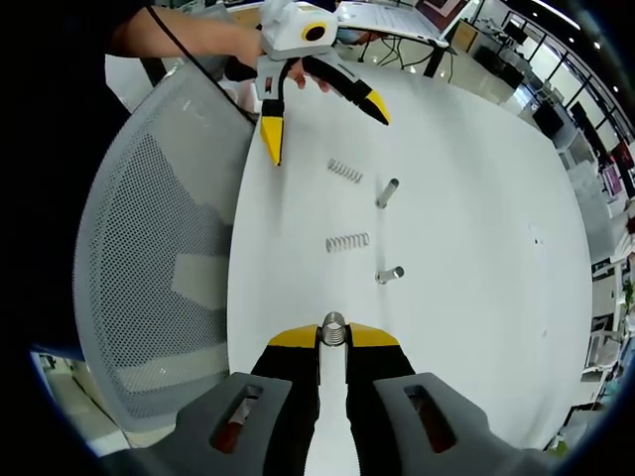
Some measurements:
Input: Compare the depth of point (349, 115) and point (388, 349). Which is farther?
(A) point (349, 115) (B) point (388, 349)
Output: A
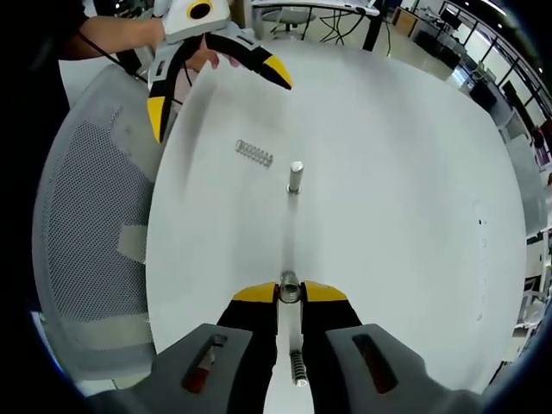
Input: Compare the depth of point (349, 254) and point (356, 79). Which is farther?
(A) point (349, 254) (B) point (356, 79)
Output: B
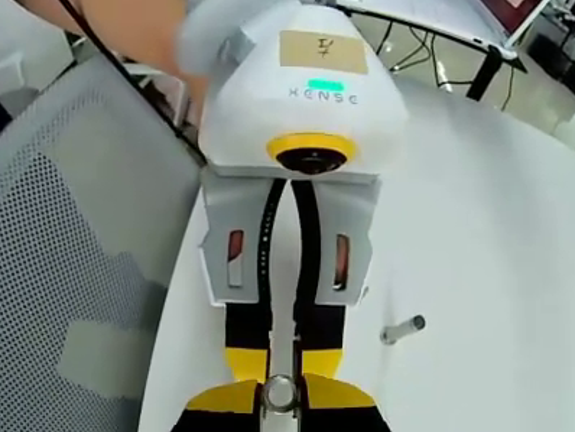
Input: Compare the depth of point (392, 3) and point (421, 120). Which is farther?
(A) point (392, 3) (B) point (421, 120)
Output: B
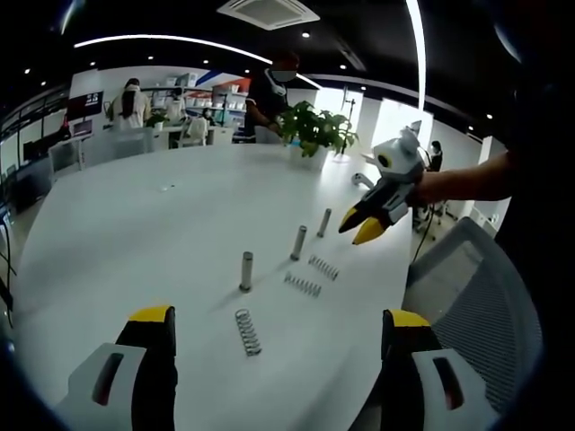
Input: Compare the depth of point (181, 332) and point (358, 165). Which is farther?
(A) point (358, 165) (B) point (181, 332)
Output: A
